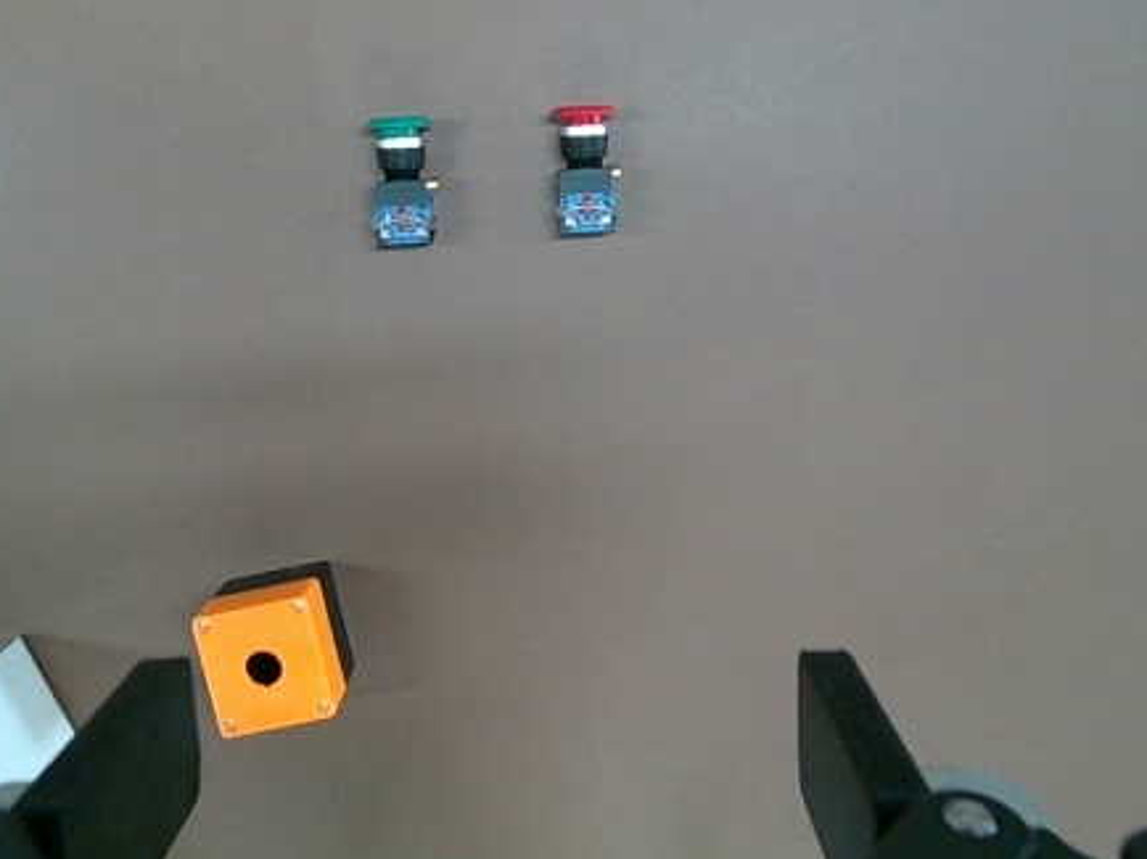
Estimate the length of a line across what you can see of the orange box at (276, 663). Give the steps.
Physical span ≈ 9.6 cm
Edge pixels: (257, 574), (290, 724)
Span in pixels = √((290 − 257)² + (724 − 574)²) = 154 px
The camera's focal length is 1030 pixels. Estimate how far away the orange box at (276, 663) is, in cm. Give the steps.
Distance from the camera = focal length × physical span ÷ span in pixels = 1030 × 9.6 ÷ 154 = 64.2 cm
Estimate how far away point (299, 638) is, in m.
0.620
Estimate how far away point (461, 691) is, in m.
0.685
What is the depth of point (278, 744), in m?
0.689
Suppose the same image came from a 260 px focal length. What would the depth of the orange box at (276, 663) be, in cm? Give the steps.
Distance from the camera = focal length × physical span ÷ span in pixels = 260 × 9.6 ÷ 154 = 16.2 cm
